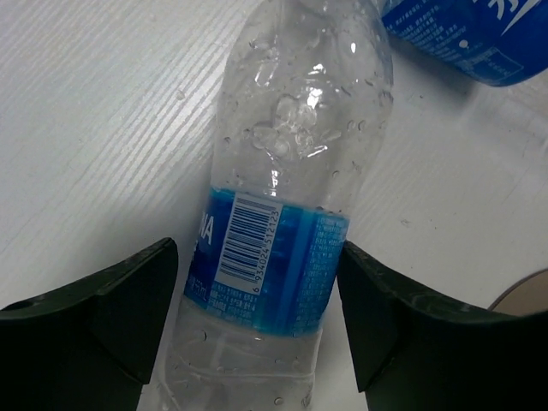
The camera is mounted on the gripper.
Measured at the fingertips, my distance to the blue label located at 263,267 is 3 cm.
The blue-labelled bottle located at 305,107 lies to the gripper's right.
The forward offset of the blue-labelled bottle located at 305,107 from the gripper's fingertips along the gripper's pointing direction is 3 cm.
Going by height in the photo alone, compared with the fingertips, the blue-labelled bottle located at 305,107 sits higher.
